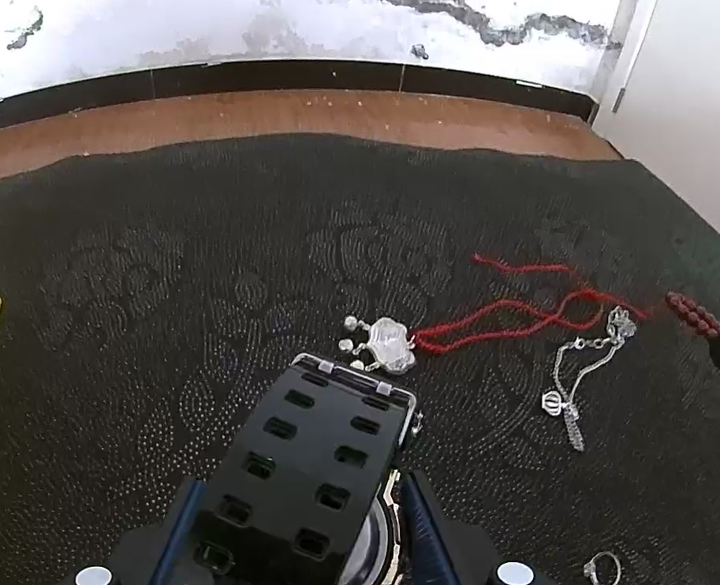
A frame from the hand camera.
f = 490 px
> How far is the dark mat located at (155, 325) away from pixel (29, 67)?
144.9 cm
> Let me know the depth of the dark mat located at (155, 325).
23.7 cm
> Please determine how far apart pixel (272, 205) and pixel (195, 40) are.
125.4 cm
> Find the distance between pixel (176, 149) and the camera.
35.7 cm
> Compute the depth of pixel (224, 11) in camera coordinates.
122.4 cm
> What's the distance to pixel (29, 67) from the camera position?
111.8 cm
